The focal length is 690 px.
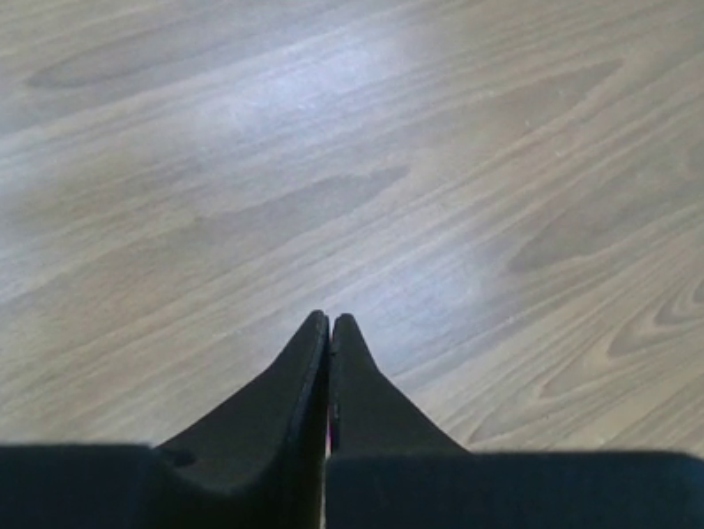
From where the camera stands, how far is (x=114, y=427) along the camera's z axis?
0.868 ft

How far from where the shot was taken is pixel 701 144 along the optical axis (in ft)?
1.216

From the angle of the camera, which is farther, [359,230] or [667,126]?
[667,126]

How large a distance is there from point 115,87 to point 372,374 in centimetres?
19.2

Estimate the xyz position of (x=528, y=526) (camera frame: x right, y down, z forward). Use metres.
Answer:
(0.008, 0.012, 0.031)

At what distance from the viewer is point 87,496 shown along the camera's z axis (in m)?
0.032

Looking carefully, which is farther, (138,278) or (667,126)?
(667,126)

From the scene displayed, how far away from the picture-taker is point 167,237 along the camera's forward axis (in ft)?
0.874

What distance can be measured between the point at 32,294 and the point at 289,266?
97mm

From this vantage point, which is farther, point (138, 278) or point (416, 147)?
point (416, 147)

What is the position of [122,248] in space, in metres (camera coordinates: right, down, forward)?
(-0.086, -0.006, 0.260)

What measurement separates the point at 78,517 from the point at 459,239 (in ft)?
0.957

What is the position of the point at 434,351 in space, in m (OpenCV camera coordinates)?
(0.037, 0.039, 0.316)

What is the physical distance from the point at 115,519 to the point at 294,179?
0.256m

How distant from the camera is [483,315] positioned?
324mm

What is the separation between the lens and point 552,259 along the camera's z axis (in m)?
0.338

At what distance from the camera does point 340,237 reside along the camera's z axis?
0.294 meters

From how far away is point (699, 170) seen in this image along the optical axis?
0.372 m

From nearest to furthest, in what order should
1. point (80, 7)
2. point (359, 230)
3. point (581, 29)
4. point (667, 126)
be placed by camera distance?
point (80, 7), point (359, 230), point (581, 29), point (667, 126)

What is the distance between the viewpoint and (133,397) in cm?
26.7

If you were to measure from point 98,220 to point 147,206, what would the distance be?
1.9 cm

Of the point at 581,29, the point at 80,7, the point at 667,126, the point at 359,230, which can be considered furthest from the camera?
the point at 667,126

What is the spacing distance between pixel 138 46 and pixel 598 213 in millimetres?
230
